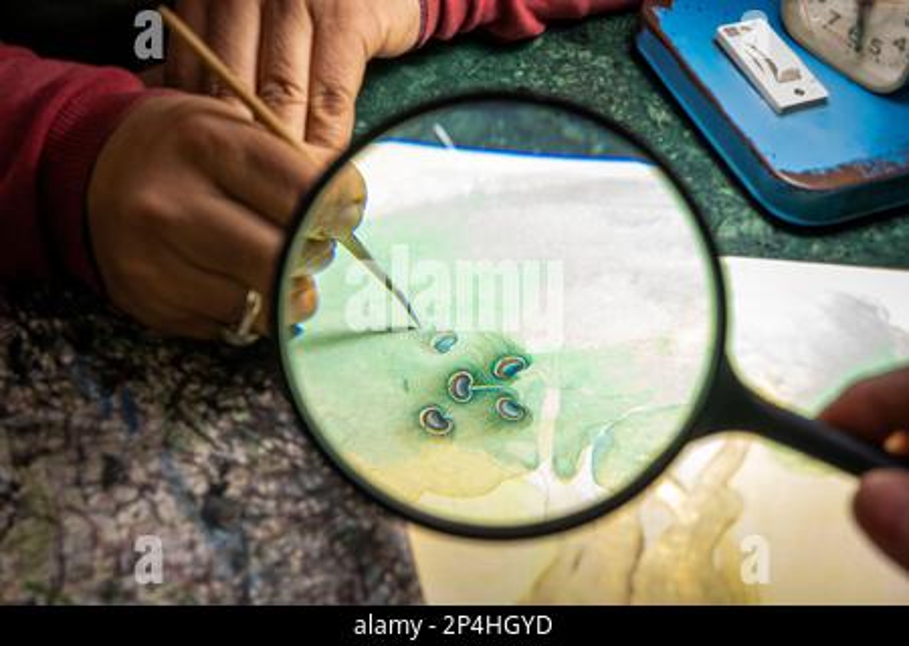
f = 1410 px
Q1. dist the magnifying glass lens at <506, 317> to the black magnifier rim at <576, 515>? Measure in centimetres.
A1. 8.5 cm.

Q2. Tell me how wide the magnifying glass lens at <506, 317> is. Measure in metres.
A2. 0.104 m.

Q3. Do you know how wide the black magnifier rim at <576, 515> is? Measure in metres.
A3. 0.089 m.

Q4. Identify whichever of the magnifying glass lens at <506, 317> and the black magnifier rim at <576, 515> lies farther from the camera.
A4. The magnifying glass lens.

